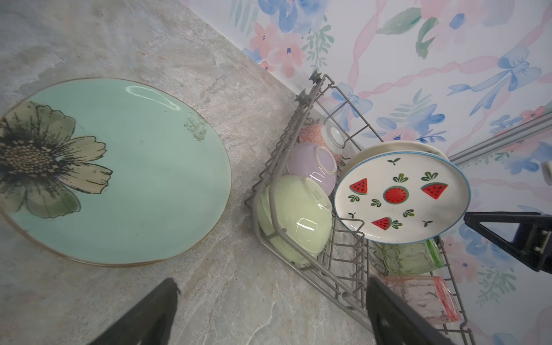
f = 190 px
From the wrist camera's view, which side of the flower motif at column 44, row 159 faces away from the gripper: right or left? left
From the camera's view, to sweep the flower motif away from the gripper, do you sweep to the left? yes
